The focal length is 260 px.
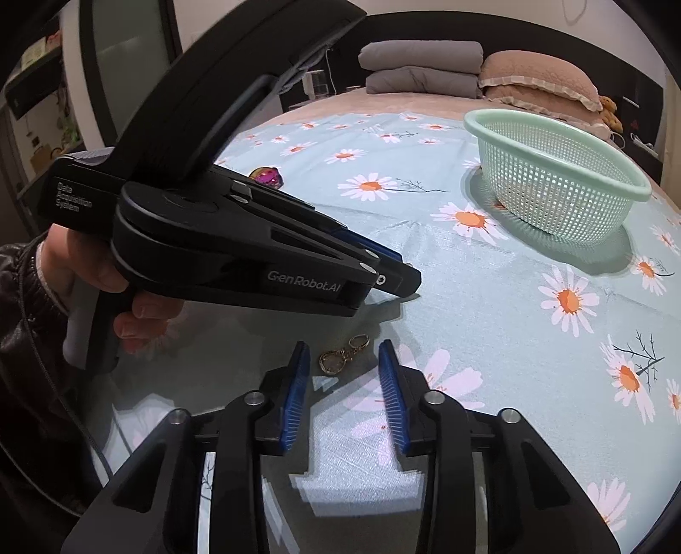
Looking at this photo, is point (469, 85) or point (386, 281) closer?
point (386, 281)

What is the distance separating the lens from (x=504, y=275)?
147 mm

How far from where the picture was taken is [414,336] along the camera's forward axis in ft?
0.426

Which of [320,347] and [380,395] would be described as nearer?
[380,395]

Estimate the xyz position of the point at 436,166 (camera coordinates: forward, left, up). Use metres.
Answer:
(0.267, -0.112, 0.135)

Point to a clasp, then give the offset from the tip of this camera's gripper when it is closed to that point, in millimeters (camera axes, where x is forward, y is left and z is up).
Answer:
(338,356), offset (-2, 1, 0)

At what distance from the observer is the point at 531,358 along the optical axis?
10.6 centimetres

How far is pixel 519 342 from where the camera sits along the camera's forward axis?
0.114m

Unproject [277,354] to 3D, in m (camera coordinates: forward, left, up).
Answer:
(0.134, 0.033, -0.038)

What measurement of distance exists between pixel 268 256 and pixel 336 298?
3.1 centimetres

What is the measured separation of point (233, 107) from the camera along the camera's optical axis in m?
0.052

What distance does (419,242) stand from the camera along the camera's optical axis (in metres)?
0.179

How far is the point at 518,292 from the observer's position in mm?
137

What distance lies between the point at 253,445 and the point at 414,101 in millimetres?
1026

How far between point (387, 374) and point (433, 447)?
0.133ft

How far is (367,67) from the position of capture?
3.368 feet

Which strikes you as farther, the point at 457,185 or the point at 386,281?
the point at 457,185

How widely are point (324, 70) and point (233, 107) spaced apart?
2.016 m
